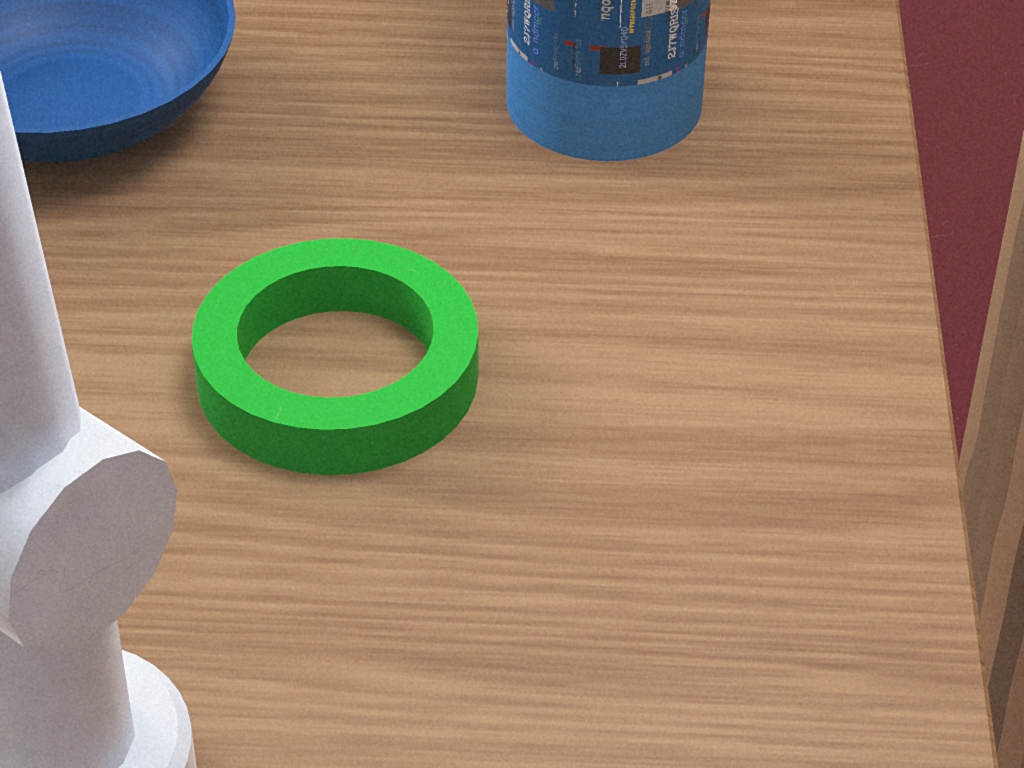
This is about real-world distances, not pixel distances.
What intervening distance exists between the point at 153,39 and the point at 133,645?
1.153ft

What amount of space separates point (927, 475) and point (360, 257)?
239 millimetres

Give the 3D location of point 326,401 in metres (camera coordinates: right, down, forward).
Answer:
(-0.069, 0.007, 0.892)

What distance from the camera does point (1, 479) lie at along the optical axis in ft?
2.121

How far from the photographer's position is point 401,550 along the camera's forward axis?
87.0cm

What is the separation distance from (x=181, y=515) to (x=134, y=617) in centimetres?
5.1

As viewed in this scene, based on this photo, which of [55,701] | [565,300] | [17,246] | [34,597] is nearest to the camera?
[17,246]

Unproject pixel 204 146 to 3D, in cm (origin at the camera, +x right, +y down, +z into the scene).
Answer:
(-13.5, -10.4, 104.4)

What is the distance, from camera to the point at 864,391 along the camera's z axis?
0.934 meters

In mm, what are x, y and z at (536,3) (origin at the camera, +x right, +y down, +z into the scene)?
(10, -159, 999)

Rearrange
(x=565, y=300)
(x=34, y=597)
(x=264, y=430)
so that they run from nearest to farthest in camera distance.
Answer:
(x=34, y=597), (x=264, y=430), (x=565, y=300)

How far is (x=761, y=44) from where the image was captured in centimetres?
110.4

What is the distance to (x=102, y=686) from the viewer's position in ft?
2.379

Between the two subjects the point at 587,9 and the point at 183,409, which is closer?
the point at 183,409

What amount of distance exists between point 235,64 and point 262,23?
34 millimetres

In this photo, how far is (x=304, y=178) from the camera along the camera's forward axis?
102.8 centimetres

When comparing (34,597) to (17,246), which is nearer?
(17,246)

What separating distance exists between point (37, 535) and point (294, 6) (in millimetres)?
526

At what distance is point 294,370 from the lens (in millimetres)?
940

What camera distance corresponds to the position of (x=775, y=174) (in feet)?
3.391

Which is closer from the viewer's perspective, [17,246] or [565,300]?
[17,246]

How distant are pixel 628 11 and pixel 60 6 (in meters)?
0.277

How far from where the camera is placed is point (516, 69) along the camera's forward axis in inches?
40.82
